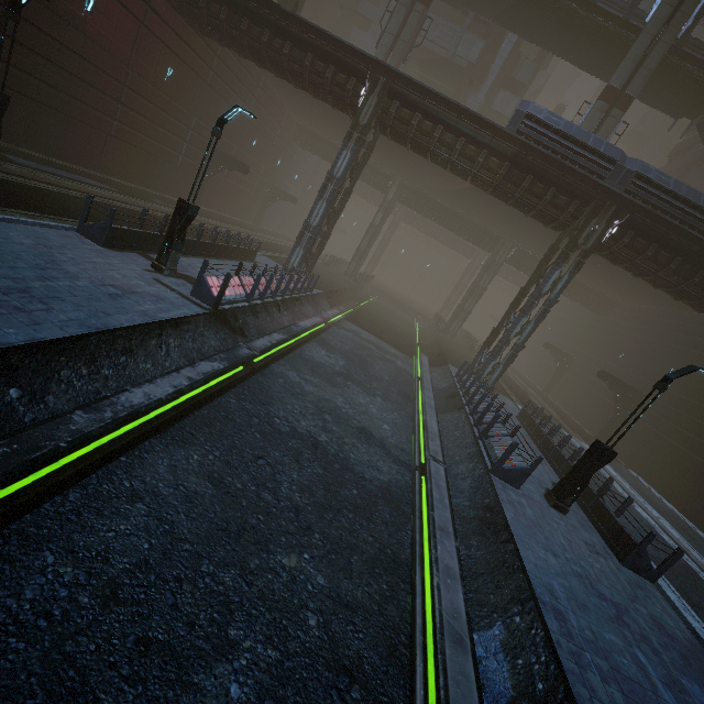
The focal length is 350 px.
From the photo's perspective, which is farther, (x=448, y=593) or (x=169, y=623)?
(x=448, y=593)

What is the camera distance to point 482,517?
9.36m

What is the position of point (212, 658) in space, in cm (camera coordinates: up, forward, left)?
(-374, 429, 170)

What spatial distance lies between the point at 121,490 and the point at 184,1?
26212 mm

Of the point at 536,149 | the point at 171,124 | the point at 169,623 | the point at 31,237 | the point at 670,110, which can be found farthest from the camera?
the point at 670,110

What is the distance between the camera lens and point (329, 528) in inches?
279

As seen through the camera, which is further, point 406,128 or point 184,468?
point 406,128

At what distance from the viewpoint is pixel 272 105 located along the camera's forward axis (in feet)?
107

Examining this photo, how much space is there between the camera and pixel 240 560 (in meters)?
5.56

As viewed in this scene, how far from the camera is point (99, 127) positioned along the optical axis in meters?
19.8

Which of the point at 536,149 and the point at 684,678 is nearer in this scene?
the point at 684,678

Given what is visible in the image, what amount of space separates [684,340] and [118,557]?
35.4 m

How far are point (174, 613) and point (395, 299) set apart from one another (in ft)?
153

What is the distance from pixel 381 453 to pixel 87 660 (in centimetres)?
803

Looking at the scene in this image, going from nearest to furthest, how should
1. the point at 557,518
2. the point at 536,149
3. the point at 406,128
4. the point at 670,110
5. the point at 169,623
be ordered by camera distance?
the point at 169,623 → the point at 557,518 → the point at 536,149 → the point at 406,128 → the point at 670,110

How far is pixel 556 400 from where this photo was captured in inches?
1511

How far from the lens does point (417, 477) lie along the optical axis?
10.2m

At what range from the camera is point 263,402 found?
10.0m

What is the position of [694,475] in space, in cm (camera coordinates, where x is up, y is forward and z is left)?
(-721, 2050, -1996)

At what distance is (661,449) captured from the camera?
23.2m

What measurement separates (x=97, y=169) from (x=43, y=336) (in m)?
21.1

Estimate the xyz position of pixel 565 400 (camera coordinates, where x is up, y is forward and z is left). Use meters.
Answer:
(-5.05, 36.28, -22.05)

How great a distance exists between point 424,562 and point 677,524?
59.3ft
